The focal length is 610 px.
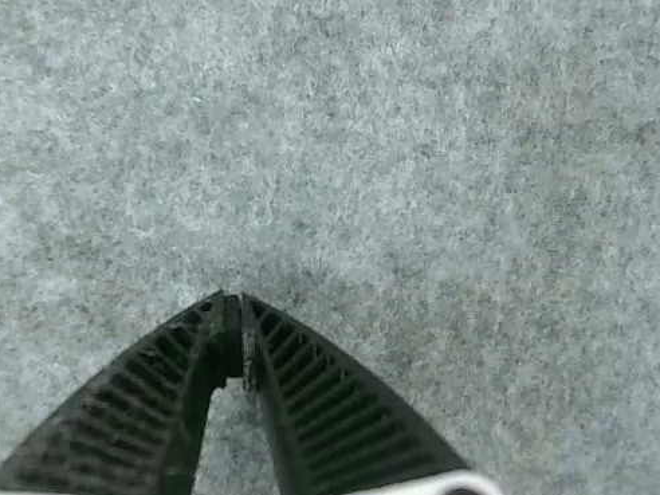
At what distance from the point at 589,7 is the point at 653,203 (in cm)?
5.2

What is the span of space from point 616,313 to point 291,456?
10.4 centimetres

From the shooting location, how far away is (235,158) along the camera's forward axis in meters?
0.142

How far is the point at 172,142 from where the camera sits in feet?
0.459

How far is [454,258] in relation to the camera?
150 millimetres

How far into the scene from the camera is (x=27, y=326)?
134 millimetres

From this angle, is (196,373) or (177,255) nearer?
(196,373)

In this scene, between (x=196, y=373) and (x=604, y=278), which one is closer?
(x=196, y=373)

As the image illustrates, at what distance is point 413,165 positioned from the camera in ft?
0.490

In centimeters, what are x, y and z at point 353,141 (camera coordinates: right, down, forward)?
(0.6, -2.5, 14.6)

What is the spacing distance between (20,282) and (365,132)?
0.087 metres

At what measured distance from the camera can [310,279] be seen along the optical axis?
14.4 centimetres

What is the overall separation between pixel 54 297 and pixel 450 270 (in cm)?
9.3

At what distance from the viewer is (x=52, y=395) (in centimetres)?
13.5

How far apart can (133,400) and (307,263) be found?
0.061 metres

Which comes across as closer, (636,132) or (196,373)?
(196,373)

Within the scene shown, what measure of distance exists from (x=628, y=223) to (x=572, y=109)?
32 millimetres

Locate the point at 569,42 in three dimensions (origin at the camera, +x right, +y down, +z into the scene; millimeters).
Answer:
(60, -51, 156)

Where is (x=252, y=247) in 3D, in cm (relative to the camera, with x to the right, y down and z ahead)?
(-1.8, 0.0, 14.1)

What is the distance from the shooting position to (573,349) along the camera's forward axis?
0.508 feet

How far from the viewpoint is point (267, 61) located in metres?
0.144
